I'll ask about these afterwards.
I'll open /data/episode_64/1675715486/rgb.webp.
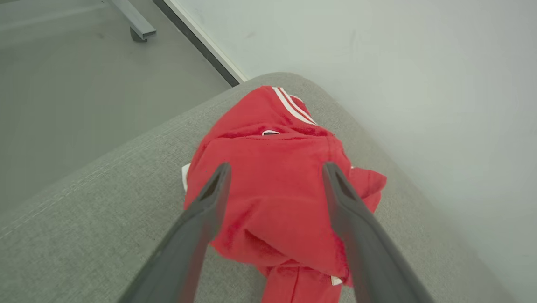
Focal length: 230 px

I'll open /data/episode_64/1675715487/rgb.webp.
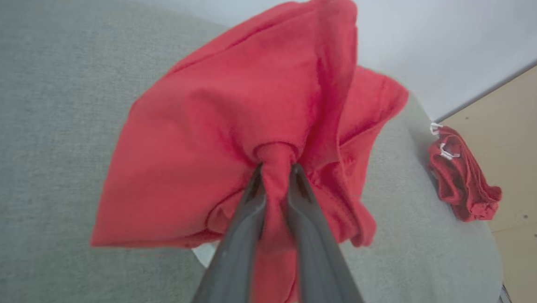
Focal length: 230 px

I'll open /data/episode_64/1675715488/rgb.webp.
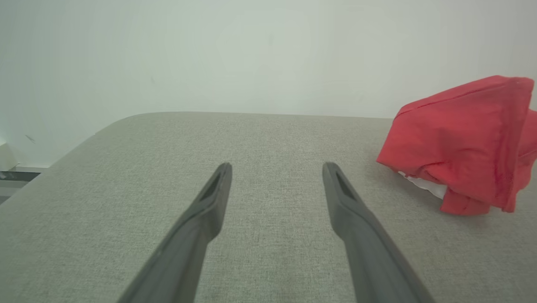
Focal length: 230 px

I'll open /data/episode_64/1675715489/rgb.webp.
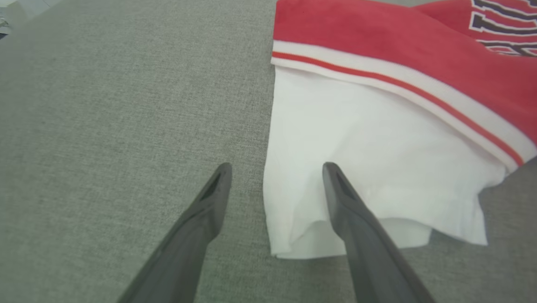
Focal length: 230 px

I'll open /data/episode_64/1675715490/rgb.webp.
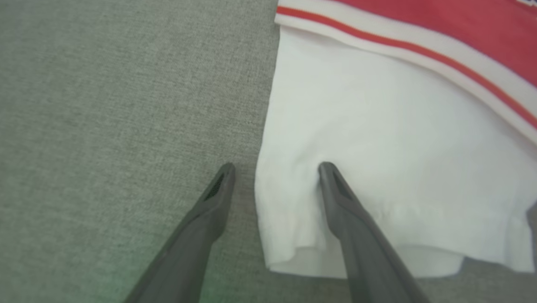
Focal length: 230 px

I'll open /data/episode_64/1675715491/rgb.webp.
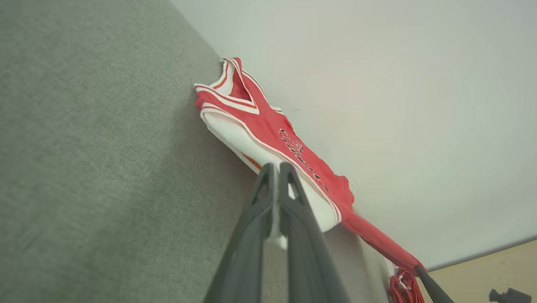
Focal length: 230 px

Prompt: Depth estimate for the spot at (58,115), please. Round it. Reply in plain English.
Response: Somewhere near 13 cm.

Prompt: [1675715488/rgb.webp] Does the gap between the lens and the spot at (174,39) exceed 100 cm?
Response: nope

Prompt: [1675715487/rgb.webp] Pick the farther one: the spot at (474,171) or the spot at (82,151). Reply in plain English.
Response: The spot at (474,171) is farther.

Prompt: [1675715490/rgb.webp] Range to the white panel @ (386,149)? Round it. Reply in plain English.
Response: It's 11 cm away.

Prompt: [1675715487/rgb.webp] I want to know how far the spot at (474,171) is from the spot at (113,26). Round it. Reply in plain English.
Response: About 48 cm, straight-line.

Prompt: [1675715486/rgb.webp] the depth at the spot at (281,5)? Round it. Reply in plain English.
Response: I'd say 45 cm.

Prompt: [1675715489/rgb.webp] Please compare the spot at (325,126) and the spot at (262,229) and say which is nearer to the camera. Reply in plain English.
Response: The spot at (262,229), by the look of it.

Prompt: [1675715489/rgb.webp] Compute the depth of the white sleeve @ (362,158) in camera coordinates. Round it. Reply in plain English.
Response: The white sleeve @ (362,158) sits about 12 cm away.

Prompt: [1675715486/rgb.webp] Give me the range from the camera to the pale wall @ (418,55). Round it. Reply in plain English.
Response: About 36 cm.

